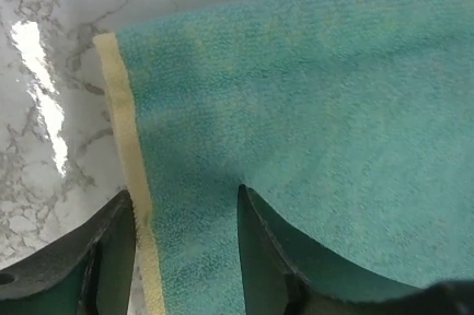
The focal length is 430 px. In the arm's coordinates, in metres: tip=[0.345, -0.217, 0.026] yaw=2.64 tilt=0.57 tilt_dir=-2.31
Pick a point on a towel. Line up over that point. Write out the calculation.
Towel: pixel (370, 105)
Where the gripper would land: (185, 199)
Offset right in the image ~ 0.066 m
Offset up in the image ~ 0.031 m
Image right, in the arm's axes = (cos(yaw), sin(yaw)) = (cos(2.64), sin(2.64)) = (-0.877, 0.481)
Image up, in the arm's axes = (-sin(yaw), cos(yaw)) = (-0.481, -0.877)
Move = offset right * image right + offset up * image up = 0.066 * (-0.877, 0.481) + 0.031 * (-0.481, -0.877) = (-0.073, 0.005) m
Goal = tip + move = (0.345, -0.217) + (-0.073, 0.005) = (0.272, -0.212) m
Distance to move = sqrt((-0.073)**2 + 0.005**2) = 0.073 m
Lined up to begin with (within 0.02 m)? 0.073 >= 0.02, so no
